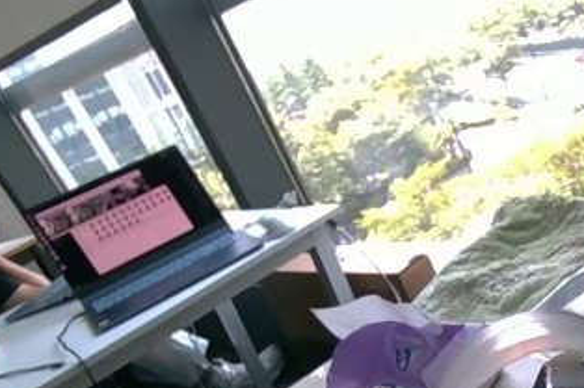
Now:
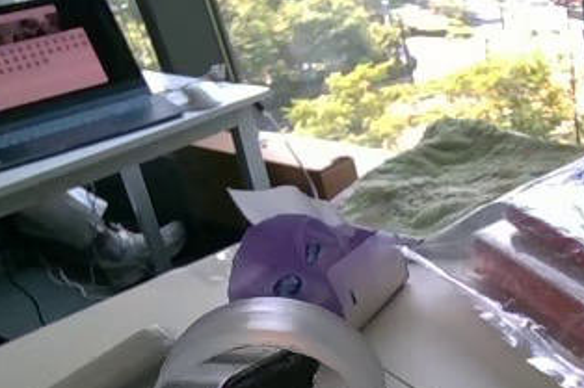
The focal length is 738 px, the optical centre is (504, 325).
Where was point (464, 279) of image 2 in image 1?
hidden
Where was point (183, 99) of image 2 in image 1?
[261, 230]
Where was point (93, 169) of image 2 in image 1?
[191, 311]
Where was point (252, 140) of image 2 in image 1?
[330, 256]
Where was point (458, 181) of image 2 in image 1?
[536, 257]
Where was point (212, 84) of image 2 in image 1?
[286, 211]
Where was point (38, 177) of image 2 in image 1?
[142, 328]
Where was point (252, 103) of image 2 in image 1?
[324, 221]
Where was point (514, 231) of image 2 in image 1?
out of view
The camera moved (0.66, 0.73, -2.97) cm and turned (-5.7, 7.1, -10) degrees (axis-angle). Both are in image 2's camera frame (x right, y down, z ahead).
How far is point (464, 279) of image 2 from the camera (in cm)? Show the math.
Match in image 1: hidden, so can't triangulate
Depth by eye ≈ 58.9 cm
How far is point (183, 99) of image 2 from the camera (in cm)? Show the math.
Match in image 1: (261, 230)
Lens distortion: small
Corrected for the turn = (261, 230) rotated by (5.7, -7.1, 10) degrees = (177, 95)
Parallax in x = 177 − 183 = -6 px, too small to triangulate
Depth by eye ≈ 146.8 cm
